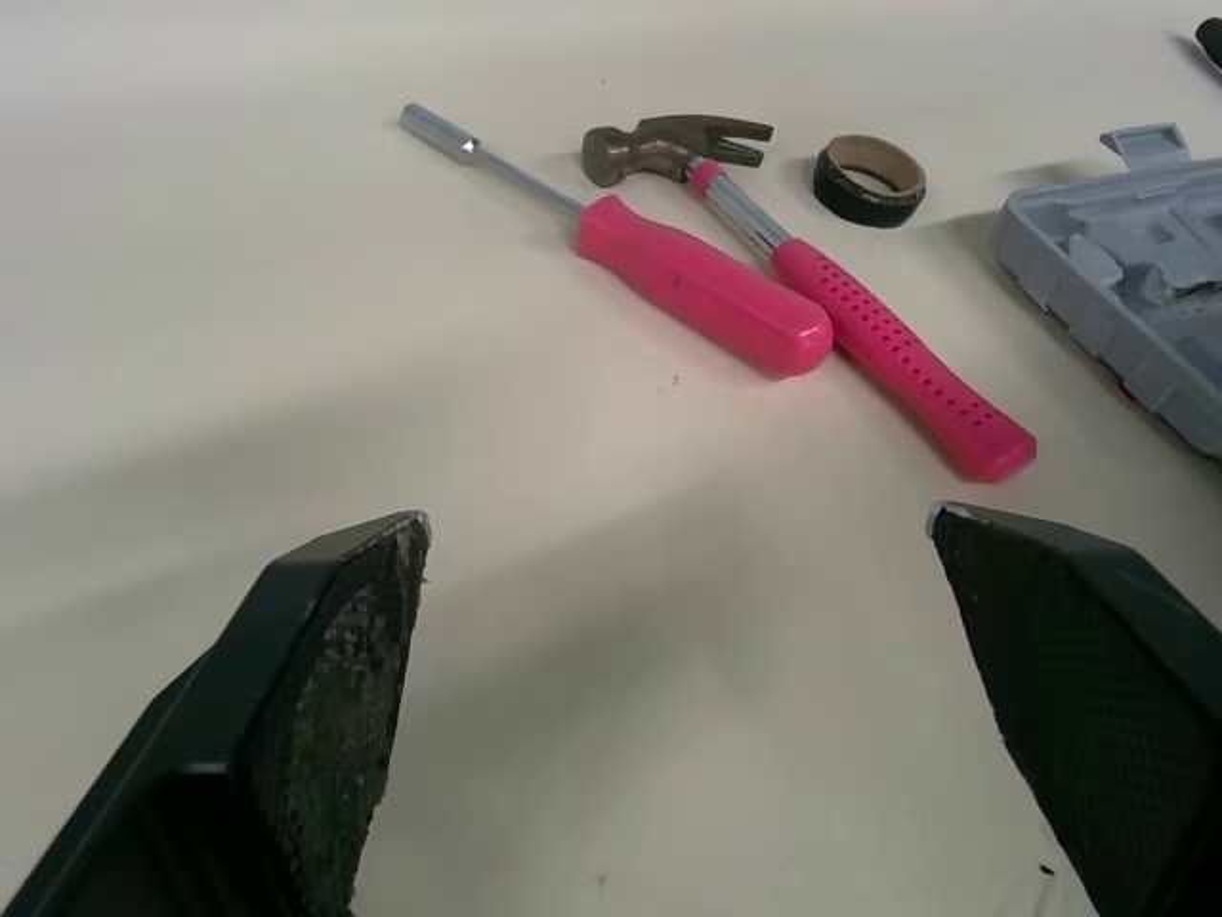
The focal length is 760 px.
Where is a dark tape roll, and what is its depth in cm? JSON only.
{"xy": [850, 153], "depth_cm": 28.5}
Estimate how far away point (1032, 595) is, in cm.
8.1
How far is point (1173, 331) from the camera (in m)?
0.25
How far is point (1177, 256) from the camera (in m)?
0.27
